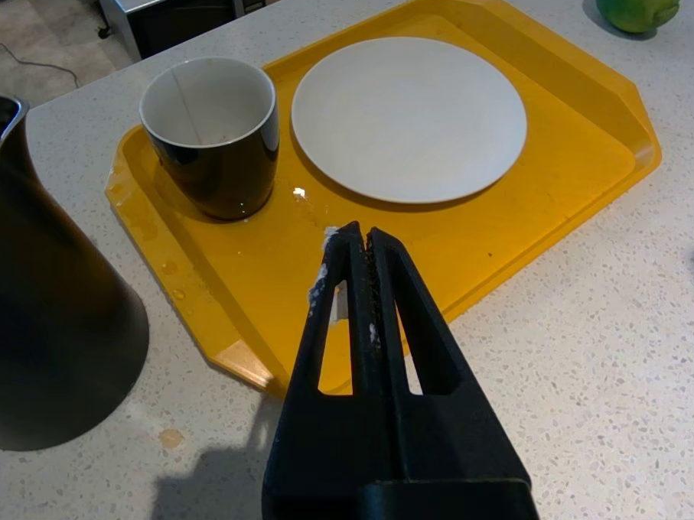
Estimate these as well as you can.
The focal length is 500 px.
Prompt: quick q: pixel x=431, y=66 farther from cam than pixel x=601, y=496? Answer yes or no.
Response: yes

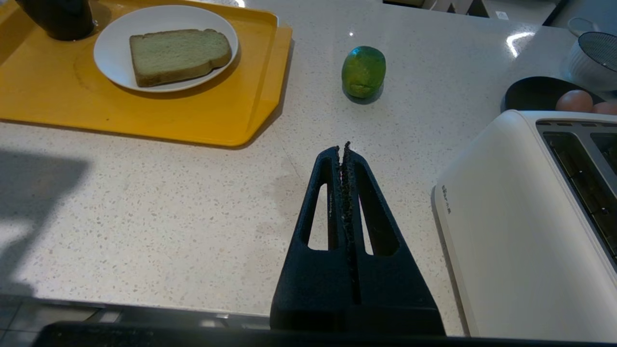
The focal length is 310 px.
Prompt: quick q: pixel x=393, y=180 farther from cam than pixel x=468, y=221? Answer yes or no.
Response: yes

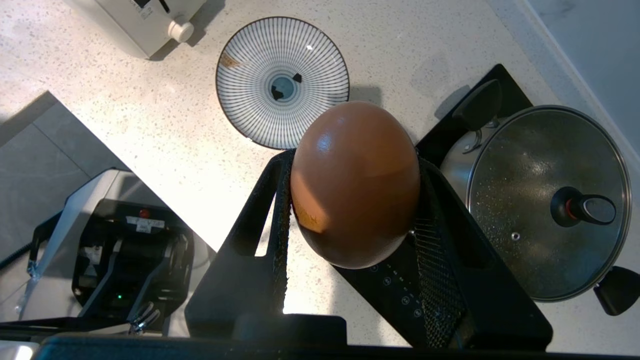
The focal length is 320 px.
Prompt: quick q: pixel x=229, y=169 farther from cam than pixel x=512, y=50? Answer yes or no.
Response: no

